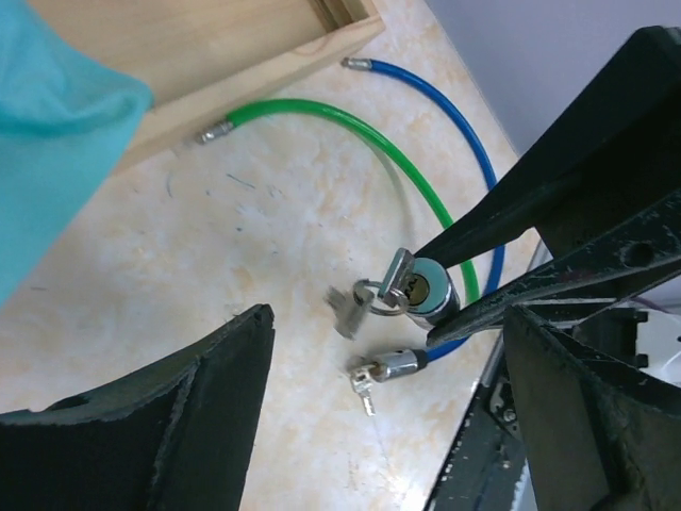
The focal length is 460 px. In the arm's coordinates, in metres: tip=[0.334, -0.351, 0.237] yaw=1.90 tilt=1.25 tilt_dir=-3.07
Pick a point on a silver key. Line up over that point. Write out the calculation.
Silver key: at (359, 377)
Where the gripper would land: (185, 355)
Error right in the picture ≈ 0.151 m
Error up in the picture ≈ -0.010 m
Picture right, in the arm's axes = (cos(yaw), sin(yaw)) = (cos(1.90), sin(1.90)) = (-0.323, 0.946)
Picture up, in the arm's axes = (-sin(yaw), cos(yaw)) = (-0.946, -0.323)
Move = error right × picture right + error up × picture up = 0.151 × (-0.323, 0.946) + (-0.010) × (-0.946, -0.323) = (-0.039, 0.146) m
Goal = tip + move = (0.334, -0.351) + (-0.039, 0.146) = (0.295, -0.205) m
Distance to move = √((-0.039)² + 0.146²) = 0.151 m
Lined up to begin with (within 0.02 m)? 0.151 ≥ 0.02, so no
